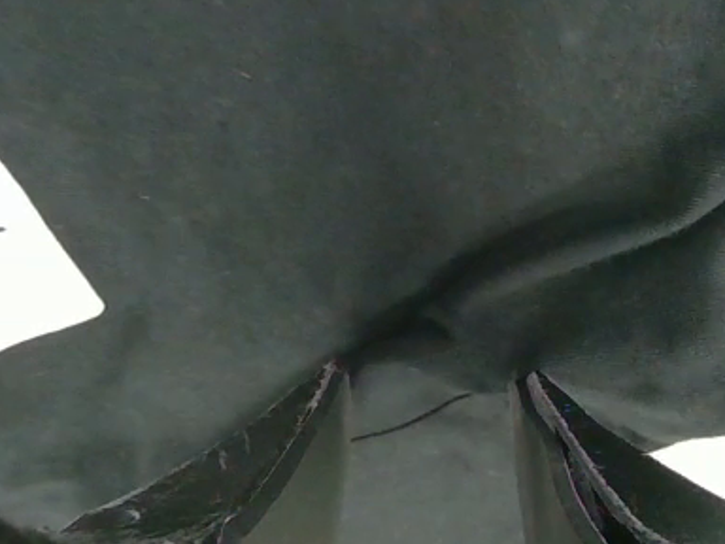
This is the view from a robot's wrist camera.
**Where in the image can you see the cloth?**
384,33

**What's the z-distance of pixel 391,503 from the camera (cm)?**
I'd say 20 cm.

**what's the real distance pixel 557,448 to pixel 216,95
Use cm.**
8 cm or so.

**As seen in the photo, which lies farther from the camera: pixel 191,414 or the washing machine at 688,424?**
I don't see any washing machine in this image.

